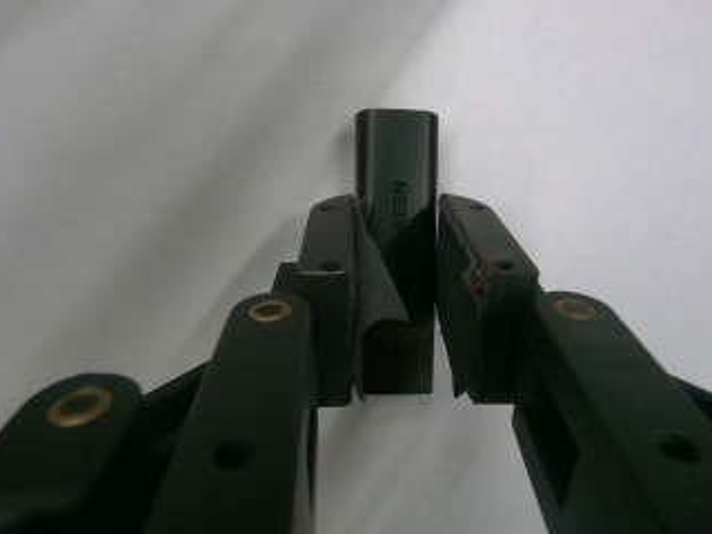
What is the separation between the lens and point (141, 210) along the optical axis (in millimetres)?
112

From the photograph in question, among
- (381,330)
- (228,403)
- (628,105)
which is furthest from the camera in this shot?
(628,105)

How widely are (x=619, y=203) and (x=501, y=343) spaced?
0.063 meters

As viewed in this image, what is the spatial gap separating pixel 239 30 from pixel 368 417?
0.097 m

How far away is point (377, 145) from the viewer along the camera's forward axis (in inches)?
3.83

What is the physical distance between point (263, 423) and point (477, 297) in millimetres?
42

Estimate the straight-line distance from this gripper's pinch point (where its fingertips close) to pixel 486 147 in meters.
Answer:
0.036

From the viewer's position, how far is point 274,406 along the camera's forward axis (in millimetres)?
59

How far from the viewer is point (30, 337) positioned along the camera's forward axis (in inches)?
4.26

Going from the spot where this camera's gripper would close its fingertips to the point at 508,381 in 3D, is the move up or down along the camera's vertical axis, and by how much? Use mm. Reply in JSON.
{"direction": "down", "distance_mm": 25}

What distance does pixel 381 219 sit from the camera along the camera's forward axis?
9.8cm

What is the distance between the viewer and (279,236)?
0.371 ft

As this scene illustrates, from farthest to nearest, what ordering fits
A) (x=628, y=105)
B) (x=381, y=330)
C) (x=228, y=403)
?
(x=628, y=105) > (x=381, y=330) > (x=228, y=403)

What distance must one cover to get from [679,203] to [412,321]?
79mm

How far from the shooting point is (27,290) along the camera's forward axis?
0.109 meters

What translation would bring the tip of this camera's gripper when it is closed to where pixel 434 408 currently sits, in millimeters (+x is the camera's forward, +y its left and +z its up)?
(5, -10, -38)

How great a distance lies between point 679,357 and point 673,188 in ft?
0.140

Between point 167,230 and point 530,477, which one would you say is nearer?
point 530,477

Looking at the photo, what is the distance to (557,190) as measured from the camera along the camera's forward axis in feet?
0.387

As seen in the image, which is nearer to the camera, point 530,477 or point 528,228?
point 530,477

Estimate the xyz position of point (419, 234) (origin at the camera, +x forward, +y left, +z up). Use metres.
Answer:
(0.099, -0.013, 0.007)

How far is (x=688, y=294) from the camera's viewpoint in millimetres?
118

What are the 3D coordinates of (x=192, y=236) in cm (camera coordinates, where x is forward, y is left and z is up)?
(11.2, 3.7, 0.7)

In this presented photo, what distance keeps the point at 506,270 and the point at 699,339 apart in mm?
75

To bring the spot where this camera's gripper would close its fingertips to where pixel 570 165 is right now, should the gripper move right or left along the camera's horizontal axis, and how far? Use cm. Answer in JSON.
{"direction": "right", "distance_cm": 4.5}

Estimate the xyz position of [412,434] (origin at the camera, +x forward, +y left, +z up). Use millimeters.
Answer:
(112, -13, -39)

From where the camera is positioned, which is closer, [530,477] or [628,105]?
[530,477]
